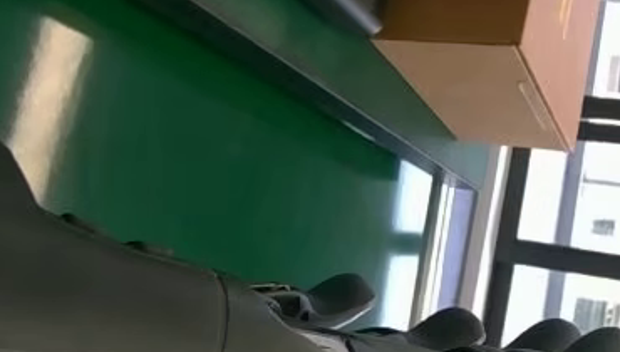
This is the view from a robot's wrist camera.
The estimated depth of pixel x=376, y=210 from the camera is 669 millimeters.
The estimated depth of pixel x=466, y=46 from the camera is 472 millimeters.
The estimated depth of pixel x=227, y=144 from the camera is 492 millimeters.
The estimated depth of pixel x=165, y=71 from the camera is 439 millimeters.
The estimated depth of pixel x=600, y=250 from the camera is 2597 millimeters.
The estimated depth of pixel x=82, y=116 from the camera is 397 millimeters.
